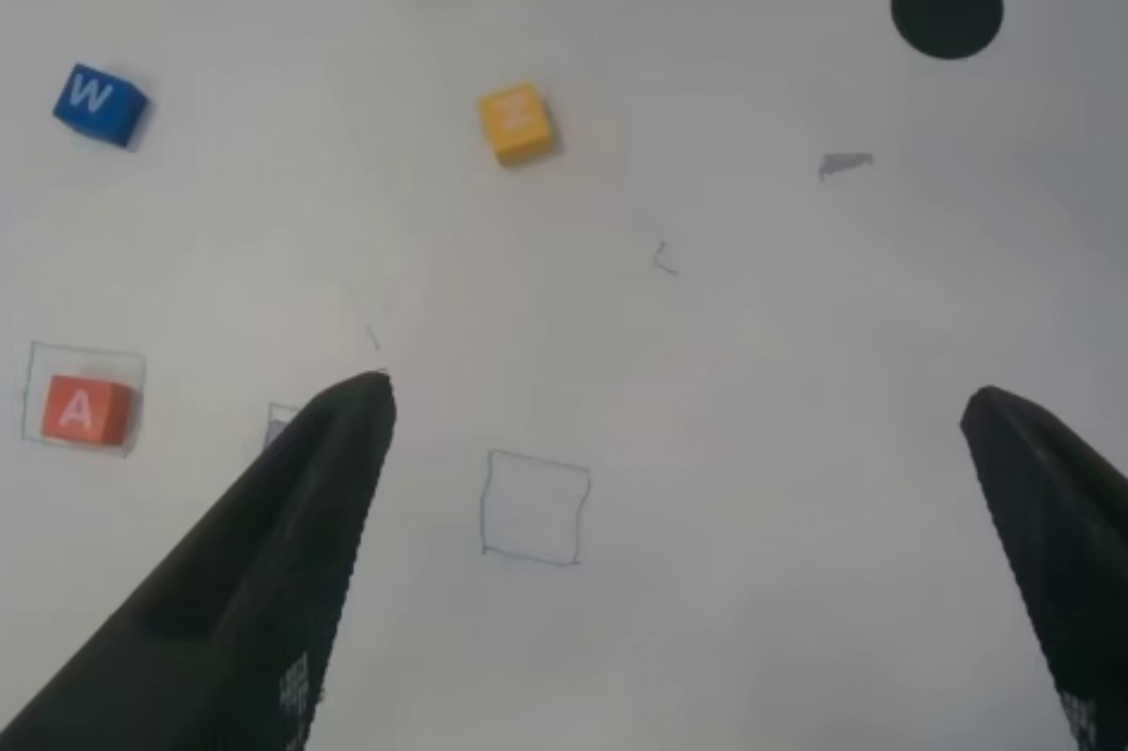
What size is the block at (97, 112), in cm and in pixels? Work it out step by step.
Physical span ≈ 3.2 cm
Edges: (87, 135), (114, 76)
Apparent span = √((114 - 87)² + (135 - 76)²) = 65 px
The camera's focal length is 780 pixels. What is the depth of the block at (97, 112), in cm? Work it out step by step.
Distance from the camera = focal length × physical span / apparent span = 780 × 3.2 / 65 = 38.4 cm
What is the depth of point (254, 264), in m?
0.39
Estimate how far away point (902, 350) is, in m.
0.39
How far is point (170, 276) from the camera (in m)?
0.38
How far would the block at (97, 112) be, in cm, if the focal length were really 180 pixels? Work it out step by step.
Distance from the camera = focal length × physical span / apparent span = 180 × 3.2 / 65 = 8.9 cm
